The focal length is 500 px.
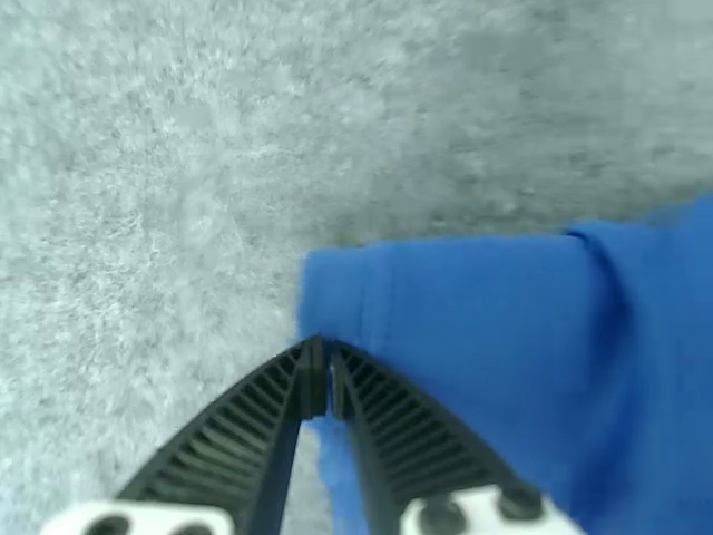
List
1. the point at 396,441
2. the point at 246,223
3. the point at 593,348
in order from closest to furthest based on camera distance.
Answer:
the point at 396,441, the point at 593,348, the point at 246,223

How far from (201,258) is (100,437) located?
0.065 metres

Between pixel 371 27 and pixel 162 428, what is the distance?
5.32 inches

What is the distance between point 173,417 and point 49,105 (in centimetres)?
10.4

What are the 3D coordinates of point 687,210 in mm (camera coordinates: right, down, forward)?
(85, -15, 128)

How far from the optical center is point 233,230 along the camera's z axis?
0.151 metres

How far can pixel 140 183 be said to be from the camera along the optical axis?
6.05 inches

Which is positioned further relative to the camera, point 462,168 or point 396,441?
point 462,168

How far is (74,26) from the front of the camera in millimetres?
155

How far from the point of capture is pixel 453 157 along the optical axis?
0.472ft

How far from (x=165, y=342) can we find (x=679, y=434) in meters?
0.141

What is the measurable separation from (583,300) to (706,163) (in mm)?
55

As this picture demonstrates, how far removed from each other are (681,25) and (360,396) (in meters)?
0.132

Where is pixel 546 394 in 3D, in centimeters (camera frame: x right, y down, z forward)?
(4.8, 3.1, 12.5)

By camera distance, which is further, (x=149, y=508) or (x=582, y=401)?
(x=582, y=401)

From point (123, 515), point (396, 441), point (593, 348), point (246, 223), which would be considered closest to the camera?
point (123, 515)

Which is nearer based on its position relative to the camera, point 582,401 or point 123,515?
point 123,515

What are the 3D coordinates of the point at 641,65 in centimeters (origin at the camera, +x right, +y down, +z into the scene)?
(7.9, -5.6, 13.8)

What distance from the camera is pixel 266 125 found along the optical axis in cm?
14.9

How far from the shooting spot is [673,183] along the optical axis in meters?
0.138

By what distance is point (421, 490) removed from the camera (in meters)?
0.084

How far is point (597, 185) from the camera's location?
0.140m

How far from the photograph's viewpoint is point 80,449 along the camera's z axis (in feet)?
0.519
